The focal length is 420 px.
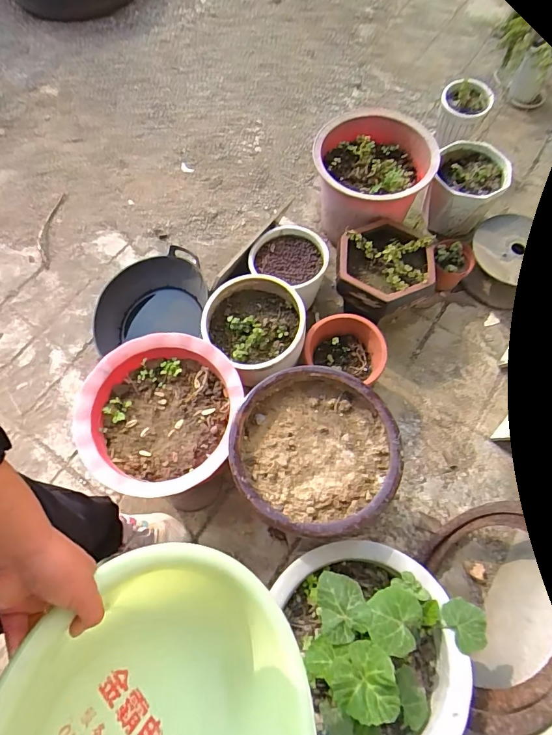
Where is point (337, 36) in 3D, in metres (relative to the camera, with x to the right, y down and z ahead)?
(0.334, -1.795, 2.273)

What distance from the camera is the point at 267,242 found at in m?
1.239

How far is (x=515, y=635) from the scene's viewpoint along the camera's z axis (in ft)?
2.724

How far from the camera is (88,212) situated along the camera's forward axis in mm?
1492

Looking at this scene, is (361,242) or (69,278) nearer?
(361,242)

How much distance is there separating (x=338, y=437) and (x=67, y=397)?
839mm

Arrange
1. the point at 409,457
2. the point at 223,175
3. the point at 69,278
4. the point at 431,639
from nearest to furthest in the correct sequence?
the point at 431,639, the point at 409,457, the point at 69,278, the point at 223,175

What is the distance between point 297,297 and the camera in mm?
1063

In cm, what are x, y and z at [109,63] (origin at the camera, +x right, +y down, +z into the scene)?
(-68.4, -125.2, 172.5)

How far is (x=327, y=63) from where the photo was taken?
2.103m

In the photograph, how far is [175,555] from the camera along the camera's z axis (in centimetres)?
47.4

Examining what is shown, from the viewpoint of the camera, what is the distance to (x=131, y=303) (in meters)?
1.315

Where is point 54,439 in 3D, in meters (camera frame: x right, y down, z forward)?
(-0.621, 0.201, 1.174)

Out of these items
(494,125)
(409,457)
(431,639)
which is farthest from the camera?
(494,125)

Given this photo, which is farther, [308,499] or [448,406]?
[448,406]

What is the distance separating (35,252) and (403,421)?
4.300 feet

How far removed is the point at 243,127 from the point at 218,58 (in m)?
0.578

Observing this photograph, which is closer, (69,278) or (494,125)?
(69,278)

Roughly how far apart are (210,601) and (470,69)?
2.800m

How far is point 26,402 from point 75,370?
0.158 meters

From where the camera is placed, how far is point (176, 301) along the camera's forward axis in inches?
52.13

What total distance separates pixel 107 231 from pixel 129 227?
78 millimetres

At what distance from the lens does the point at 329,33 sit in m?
2.320
